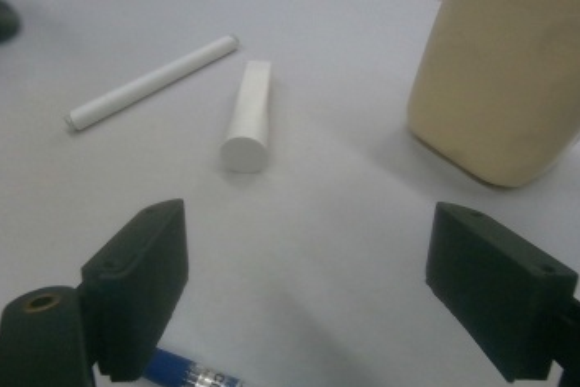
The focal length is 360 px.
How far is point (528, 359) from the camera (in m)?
0.068
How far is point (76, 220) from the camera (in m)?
0.189
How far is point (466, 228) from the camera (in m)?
0.082
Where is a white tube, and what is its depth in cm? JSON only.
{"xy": [86, 115], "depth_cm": 23.5}
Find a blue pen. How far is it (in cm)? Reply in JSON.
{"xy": [172, 371], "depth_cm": 13.1}
